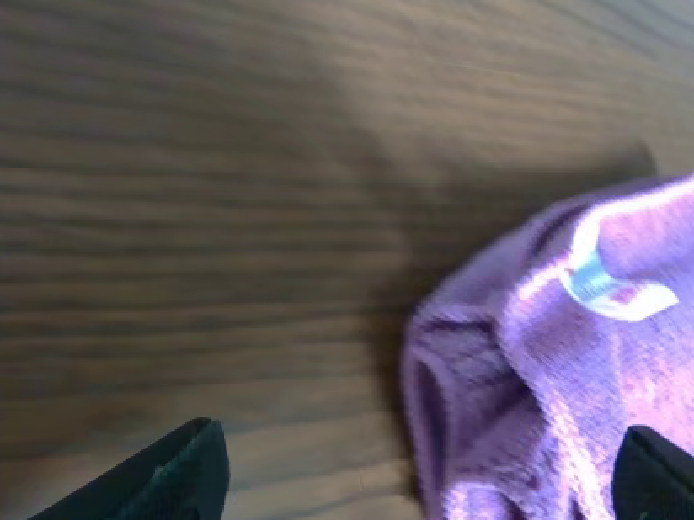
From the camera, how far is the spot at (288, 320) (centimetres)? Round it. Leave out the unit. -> 14
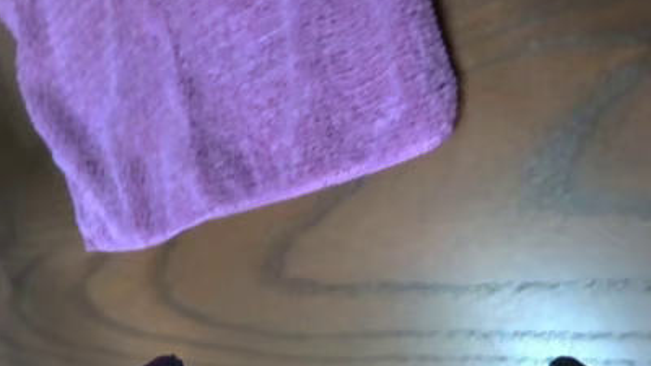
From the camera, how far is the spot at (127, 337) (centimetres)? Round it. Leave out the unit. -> 35
